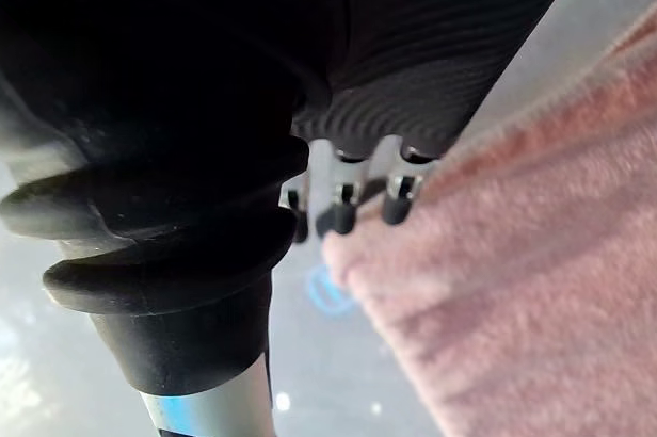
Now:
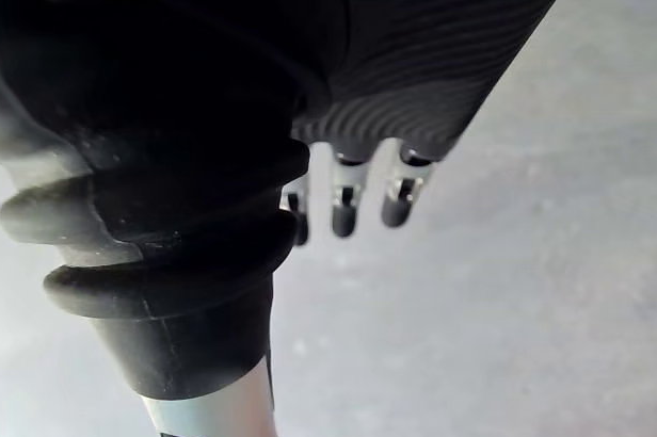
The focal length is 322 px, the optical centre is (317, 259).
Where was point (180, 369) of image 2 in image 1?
on the gripper
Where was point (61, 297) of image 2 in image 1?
on the gripper
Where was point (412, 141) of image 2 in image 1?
on the gripper
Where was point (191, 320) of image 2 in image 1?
on the gripper
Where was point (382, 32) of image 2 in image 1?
on the gripper
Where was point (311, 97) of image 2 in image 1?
on the gripper
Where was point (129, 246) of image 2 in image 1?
on the gripper
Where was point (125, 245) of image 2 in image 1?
on the gripper
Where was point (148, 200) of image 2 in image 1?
on the gripper
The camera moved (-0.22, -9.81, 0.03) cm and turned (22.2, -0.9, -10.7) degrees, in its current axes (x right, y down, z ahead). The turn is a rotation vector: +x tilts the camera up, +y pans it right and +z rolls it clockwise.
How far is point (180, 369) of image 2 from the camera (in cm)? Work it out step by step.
Match in image 1: it moves with the camera, so can't triangulate
Depth ≈ 6.9 cm
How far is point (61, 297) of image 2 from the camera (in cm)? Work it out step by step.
Match in image 1: it moves with the camera, so can't triangulate
Depth ≈ 5.8 cm
